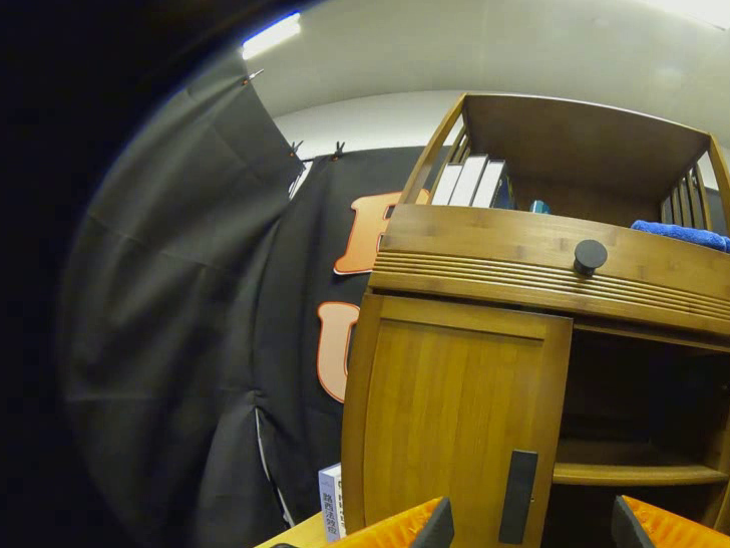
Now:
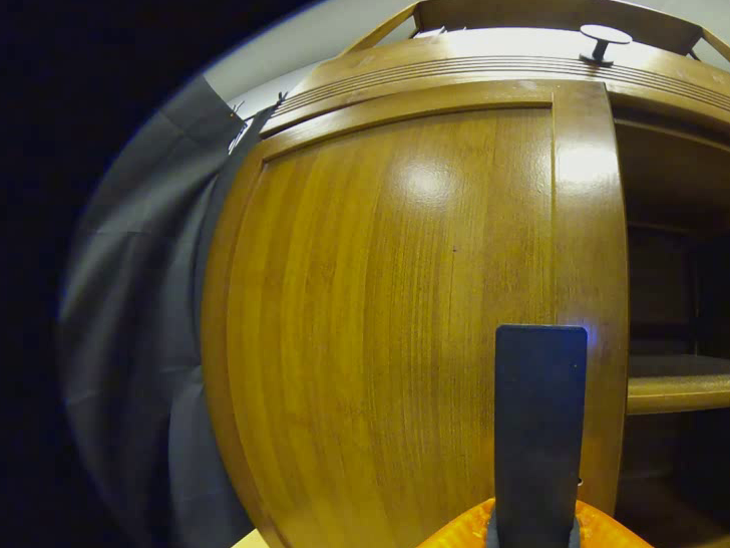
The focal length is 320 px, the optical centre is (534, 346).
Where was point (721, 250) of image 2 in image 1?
[673, 369]
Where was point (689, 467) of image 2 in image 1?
hidden
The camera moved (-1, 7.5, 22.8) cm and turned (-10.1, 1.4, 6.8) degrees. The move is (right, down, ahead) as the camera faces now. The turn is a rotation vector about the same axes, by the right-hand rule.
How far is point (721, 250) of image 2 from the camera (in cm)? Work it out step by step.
Match in image 1: (673, 369)
Lens distortion: too large to triangulate
Depth: about 41.3 cm
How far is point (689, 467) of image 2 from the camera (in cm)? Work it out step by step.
Match in image 1: hidden, so can't triangulate
Depth: about 49.5 cm
